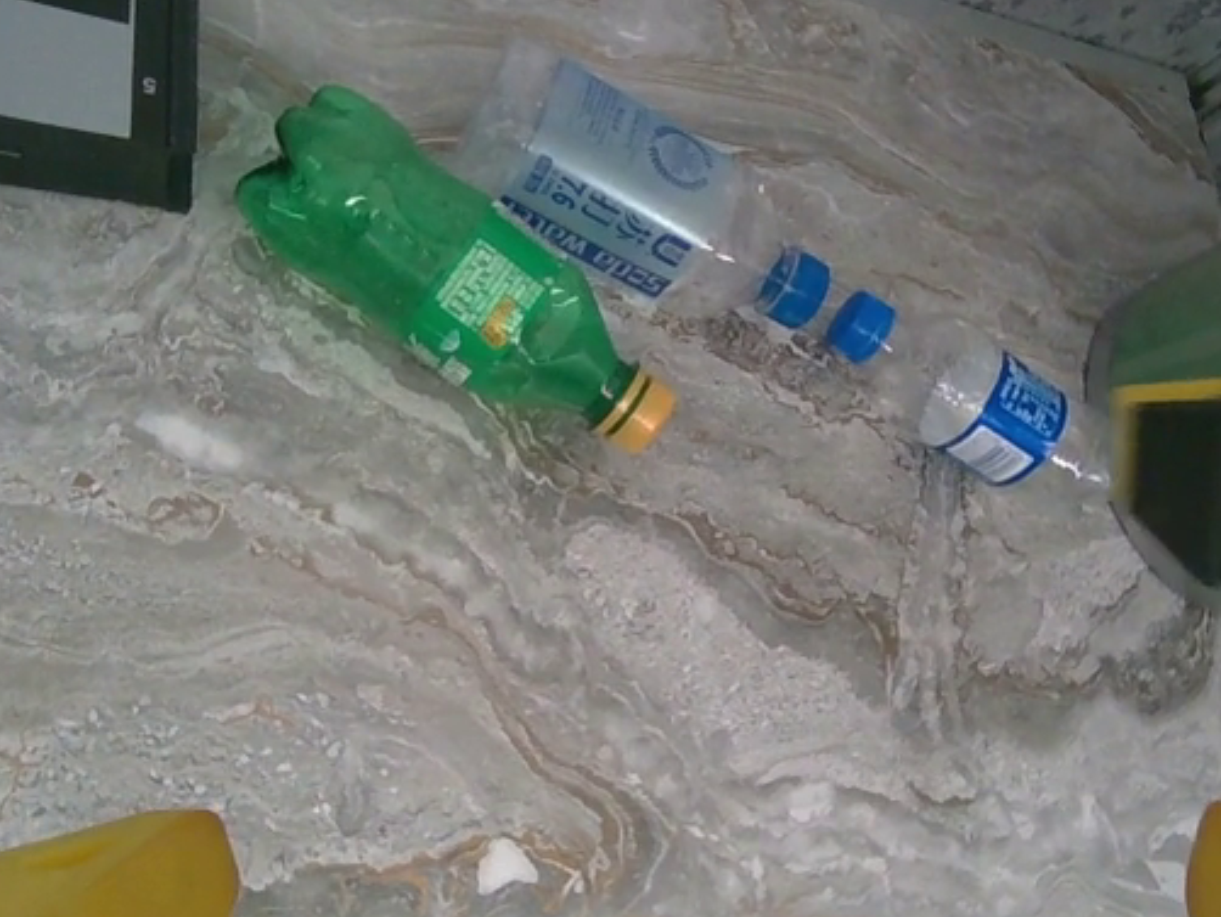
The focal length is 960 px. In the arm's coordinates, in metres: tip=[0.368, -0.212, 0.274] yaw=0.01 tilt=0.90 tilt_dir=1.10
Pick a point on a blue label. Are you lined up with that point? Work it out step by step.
Blue label: at (1010, 417)
Spot straight below the gripper: (307, 829)
Offset right in the image ~ 0.274 m
Offset up in the image ~ 0.178 m
Image right, in the arm's axes = (cos(yaw), sin(yaw)) = (cos(0.01), sin(0.01)) = (1.000, 0.010)
Image up, in the arm's axes = (-sin(yaw), cos(yaw)) = (-0.010, 1.000)
Move = offset right * image right + offset up * image up = 0.274 * (1.000, 0.010) + 0.178 * (-0.010, 1.000) = (0.272, 0.181) m
New position = tip + move = (0.368, -0.212) + (0.272, 0.181) = (0.640, -0.031) m
Distance to move = sqrt(0.272**2 + 0.181**2) = 0.327 m
Lined up (within 0.02 m)? 0.327 >= 0.02, so no
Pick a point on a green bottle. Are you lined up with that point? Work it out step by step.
Green bottle: at (451, 283)
Spot straight below the gripper: (307, 829)
Offset right in the image ~ 0.016 m
Offset up in the image ~ 0.170 m
Image right, in the arm's axes = (cos(yaw), sin(yaw)) = (cos(0.01), sin(0.01)) = (1.000, 0.010)
Image up, in the arm's axes = (-sin(yaw), cos(yaw)) = (-0.010, 1.000)
Move = offset right * image right + offset up * image up = 0.016 * (1.000, 0.010) + 0.170 * (-0.010, 1.000) = (0.014, 0.170) m
New position = tip + move = (0.368, -0.212) + (0.014, 0.170) = (0.382, -0.042) m
Distance to move = sqrt(0.014**2 + 0.170**2) = 0.171 m
Lined up (within 0.02 m)? 0.171 >= 0.02, so no
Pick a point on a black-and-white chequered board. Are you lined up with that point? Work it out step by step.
Black-and-white chequered board: at (49, 42)
Spot straight below the gripper: (307, 829)
Offset right in the image ~ -0.108 m
Offset up in the image ~ 0.223 m
Image right, in the arm's axes = (cos(yaw), sin(yaw)) = (cos(0.01), sin(0.01)) = (1.000, 0.010)
Image up, in the arm's axes = (-sin(yaw), cos(yaw)) = (-0.010, 1.000)
Move = offset right * image right + offset up * image up = -0.108 * (1.000, 0.010) + 0.223 * (-0.010, 1.000) = (-0.110, 0.222) m
New position = tip + move = (0.368, -0.212) + (-0.110, 0.222) = (0.258, 0.010) m
Distance to move = sqrt((-0.110)**2 + 0.222**2) = 0.248 m
Lined up (within 0.02 m)? 0.248 >= 0.02, so no
